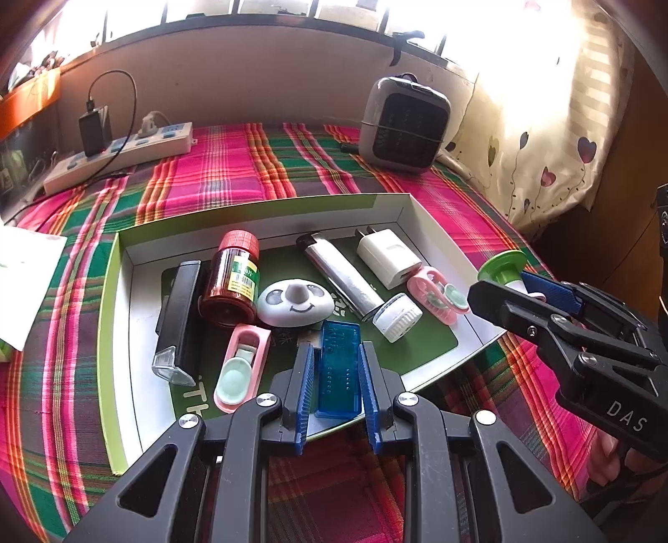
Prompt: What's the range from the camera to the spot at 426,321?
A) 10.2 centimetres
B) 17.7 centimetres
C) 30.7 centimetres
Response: B) 17.7 centimetres

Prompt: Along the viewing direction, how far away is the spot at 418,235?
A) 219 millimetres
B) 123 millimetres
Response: A) 219 millimetres

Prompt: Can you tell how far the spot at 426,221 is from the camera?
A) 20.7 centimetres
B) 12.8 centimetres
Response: A) 20.7 centimetres

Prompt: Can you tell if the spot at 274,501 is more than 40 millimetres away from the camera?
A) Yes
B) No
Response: A) Yes

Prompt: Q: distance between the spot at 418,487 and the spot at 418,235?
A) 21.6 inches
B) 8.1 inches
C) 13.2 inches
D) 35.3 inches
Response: B) 8.1 inches

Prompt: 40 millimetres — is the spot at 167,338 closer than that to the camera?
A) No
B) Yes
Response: A) No

